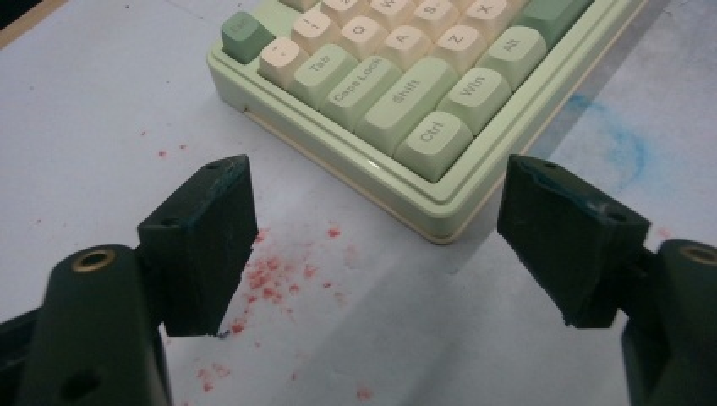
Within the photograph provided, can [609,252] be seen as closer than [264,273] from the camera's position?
Yes

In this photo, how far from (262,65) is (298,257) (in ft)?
0.268

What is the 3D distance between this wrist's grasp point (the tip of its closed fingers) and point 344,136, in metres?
0.036

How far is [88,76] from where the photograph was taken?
244mm

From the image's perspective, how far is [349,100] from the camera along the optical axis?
0.135 metres

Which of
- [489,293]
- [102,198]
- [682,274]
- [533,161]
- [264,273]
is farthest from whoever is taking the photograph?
[102,198]

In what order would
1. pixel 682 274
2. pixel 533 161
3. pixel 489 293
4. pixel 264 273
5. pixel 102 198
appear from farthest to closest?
pixel 102 198 > pixel 264 273 > pixel 489 293 > pixel 533 161 > pixel 682 274

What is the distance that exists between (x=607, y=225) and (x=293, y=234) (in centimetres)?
10.9

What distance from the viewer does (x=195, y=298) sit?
0.248ft

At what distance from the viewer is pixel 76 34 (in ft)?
0.906

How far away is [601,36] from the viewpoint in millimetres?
137

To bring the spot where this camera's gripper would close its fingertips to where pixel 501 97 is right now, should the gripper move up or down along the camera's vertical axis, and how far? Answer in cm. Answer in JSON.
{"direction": "up", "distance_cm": 3.3}

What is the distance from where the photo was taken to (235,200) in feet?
0.311

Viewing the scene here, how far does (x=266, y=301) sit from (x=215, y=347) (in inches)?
0.95

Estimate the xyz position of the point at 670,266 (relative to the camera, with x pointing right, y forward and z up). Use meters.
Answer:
(0.057, 0.066, -0.011)

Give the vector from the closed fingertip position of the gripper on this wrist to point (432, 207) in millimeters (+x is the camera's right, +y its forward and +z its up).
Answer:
(19, 12, -6)

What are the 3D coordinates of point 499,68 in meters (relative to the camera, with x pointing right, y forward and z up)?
(0.050, 0.130, 0.048)

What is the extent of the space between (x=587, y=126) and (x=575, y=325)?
0.306 ft

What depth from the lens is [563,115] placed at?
0.146 metres

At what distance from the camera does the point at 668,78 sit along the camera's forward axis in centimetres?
14.2

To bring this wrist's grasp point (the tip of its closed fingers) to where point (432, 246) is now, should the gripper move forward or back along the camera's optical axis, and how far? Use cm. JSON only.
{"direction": "forward", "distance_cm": 2.6}

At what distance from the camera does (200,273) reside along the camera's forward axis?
0.248 ft

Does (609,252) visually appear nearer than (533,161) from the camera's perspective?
Yes

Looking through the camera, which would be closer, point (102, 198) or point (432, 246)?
point (432, 246)

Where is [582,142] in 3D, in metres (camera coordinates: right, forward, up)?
(0.085, 0.139, 0.023)

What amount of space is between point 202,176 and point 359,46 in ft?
0.292

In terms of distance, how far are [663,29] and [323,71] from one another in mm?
144
